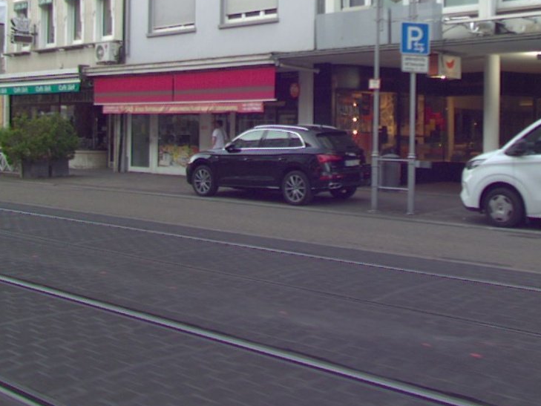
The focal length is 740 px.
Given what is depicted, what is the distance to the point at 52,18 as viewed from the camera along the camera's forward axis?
98.5ft

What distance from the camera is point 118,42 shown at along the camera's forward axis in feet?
85.4

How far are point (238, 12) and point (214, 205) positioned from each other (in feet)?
27.1

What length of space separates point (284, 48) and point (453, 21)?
5186 millimetres

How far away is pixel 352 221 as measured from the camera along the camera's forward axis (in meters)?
13.5

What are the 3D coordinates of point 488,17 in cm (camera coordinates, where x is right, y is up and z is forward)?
(505, 416, 1665)

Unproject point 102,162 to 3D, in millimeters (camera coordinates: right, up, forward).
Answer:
(-6384, 1527, 28278)

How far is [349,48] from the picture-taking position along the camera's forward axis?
56.8ft

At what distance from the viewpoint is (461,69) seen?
55.8ft

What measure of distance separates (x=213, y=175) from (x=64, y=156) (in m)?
8.29

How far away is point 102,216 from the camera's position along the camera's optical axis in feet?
40.8

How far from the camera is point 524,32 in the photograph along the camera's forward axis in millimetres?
16501

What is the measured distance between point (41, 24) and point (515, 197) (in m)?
22.9

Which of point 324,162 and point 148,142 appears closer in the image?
point 324,162

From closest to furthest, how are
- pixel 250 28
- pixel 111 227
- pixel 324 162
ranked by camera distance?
pixel 111 227, pixel 324 162, pixel 250 28

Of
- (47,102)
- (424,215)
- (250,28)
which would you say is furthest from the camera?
(47,102)

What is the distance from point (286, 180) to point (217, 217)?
8.38ft

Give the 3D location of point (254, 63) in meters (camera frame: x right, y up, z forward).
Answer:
(-0.41, 3.61, 19.49)

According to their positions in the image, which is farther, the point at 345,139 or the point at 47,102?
the point at 47,102

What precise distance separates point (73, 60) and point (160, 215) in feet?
53.4

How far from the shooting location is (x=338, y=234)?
11.3m

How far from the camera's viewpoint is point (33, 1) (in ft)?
98.1
